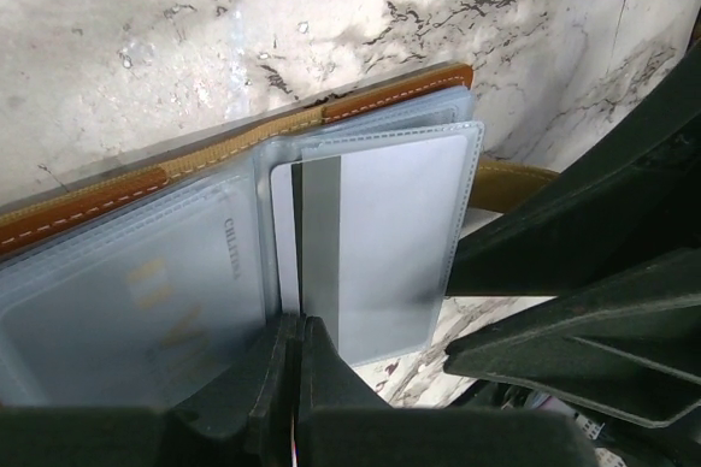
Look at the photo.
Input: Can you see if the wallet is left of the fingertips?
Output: Yes
